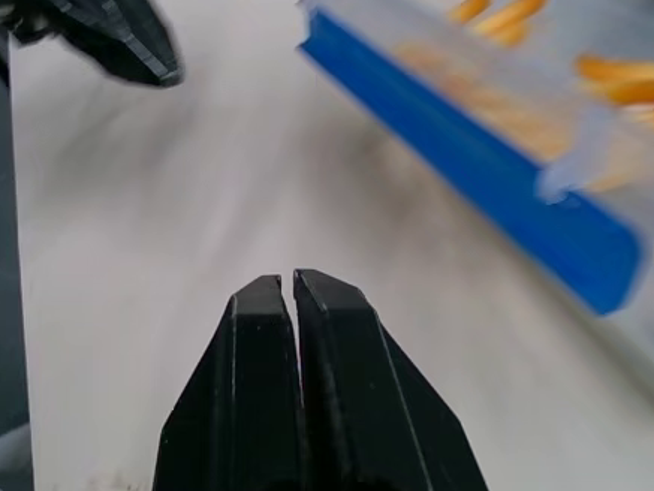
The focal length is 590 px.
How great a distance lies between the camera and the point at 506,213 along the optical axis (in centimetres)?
17.1

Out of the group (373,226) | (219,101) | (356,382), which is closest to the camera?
(356,382)

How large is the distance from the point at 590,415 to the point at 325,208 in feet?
0.39

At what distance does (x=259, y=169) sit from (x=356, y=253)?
73mm

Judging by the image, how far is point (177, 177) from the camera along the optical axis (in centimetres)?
28.1

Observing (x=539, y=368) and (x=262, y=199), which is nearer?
(x=539, y=368)

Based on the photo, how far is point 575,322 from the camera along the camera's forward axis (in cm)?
17.9

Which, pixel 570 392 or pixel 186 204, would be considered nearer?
pixel 570 392

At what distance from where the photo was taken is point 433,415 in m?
0.07

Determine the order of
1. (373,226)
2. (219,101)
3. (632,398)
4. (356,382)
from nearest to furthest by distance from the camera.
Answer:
(356,382), (632,398), (373,226), (219,101)

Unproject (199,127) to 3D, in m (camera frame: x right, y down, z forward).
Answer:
(-0.067, -0.062, 0.307)

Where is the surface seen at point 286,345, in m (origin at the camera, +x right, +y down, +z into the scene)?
(-0.005, 0.012, 0.073)

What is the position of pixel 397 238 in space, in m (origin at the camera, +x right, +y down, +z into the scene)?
(0.025, -0.003, 0.218)

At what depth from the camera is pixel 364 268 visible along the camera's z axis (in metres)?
0.21

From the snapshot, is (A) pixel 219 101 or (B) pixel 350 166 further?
(A) pixel 219 101

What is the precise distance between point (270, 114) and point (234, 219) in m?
0.07

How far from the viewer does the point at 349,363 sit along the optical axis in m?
0.07

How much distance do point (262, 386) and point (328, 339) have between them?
0.037 ft

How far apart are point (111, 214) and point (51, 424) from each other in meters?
0.11

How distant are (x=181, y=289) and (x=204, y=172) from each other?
7.0 centimetres

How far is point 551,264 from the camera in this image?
16.4 cm

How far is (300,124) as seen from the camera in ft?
0.93

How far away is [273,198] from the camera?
251 millimetres
